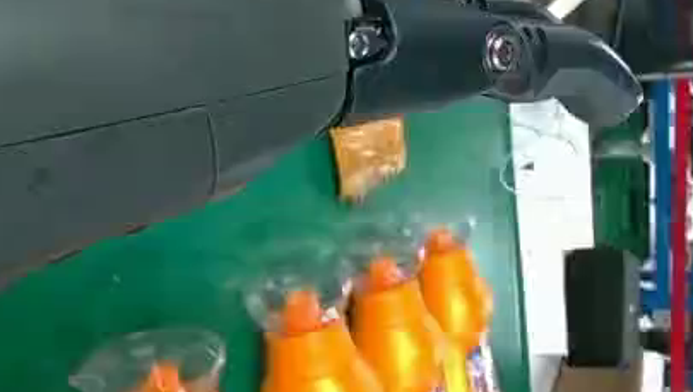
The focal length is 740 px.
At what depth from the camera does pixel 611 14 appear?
1.002 m

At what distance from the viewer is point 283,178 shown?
0.505m

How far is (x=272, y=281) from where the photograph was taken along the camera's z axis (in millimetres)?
448

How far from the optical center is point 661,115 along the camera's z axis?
2461 millimetres

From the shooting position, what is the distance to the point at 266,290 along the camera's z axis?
0.451 metres
